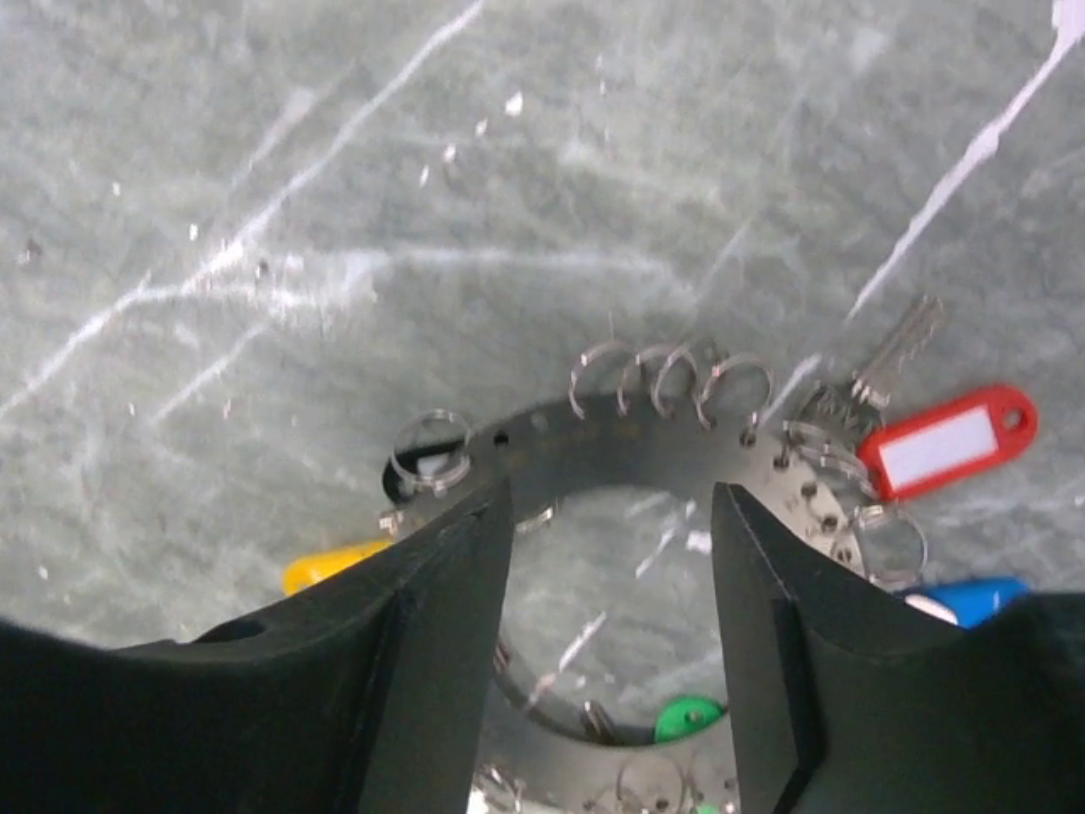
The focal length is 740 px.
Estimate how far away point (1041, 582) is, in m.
0.209
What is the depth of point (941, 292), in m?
0.190
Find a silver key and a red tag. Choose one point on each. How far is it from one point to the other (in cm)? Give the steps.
Silver key: at (846, 406), depth ≈ 19.9 cm
Red tag: at (965, 436), depth ≈ 19.7 cm
Offset across the image ≈ 3.2 cm
Depth offset = 19.9 − 19.7 = 0.2 cm
Total distance = √(offset across the image² + depth offset²) = √(3.2² + 0.2²) = 3.2 cm
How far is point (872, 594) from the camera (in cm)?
8.6
